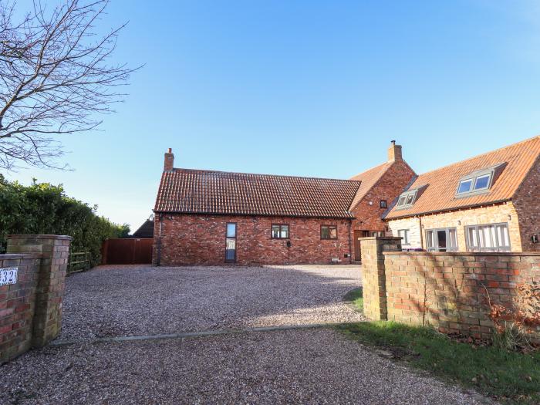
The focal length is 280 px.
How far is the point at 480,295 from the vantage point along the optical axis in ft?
13.9

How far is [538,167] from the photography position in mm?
13430

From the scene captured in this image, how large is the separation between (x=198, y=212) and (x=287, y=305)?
12090mm

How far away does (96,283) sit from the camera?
991 cm

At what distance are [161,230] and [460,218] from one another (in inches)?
673

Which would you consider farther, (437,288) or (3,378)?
(437,288)

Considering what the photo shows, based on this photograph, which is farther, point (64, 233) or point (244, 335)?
point (64, 233)

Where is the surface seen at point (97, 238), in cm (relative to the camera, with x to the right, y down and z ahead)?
(-954, 201, 1572)

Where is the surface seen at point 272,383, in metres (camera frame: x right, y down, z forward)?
(0.03, 1.97, 3.09)

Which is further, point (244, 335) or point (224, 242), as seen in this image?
point (224, 242)

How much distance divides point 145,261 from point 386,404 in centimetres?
1996

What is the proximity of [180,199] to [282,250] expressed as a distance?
7.48 meters

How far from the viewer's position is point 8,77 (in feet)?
13.3

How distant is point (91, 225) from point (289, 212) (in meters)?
11.5

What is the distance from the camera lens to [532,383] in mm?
2963

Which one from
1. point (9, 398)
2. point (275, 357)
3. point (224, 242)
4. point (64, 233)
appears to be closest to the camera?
point (9, 398)

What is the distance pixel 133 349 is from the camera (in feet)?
13.3

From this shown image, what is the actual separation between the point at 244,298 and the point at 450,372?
5114 mm

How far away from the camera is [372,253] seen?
5680 mm

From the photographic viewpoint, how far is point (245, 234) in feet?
60.9

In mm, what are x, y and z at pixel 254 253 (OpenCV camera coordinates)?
(-1028, 3311, 18469)

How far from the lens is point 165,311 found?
6.22 m

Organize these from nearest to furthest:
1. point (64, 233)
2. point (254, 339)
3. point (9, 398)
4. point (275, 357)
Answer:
point (9, 398), point (275, 357), point (254, 339), point (64, 233)
